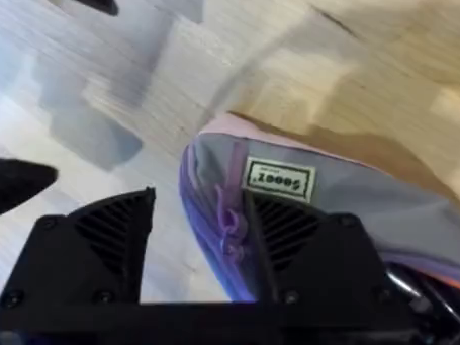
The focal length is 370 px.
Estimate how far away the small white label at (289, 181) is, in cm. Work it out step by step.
Physical size ~ 4.3 cm
Edge pixels: (245, 173), (314, 186)
Size in the image = sqrt((314 - 245)**2 + (186 - 173)**2) = 70 px
Distance = focal length * physical size / size in the image = 370 * 4.3 / 70 = 22.7 cm
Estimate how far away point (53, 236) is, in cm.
13.5
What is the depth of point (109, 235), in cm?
14.3
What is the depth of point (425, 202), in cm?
21.6
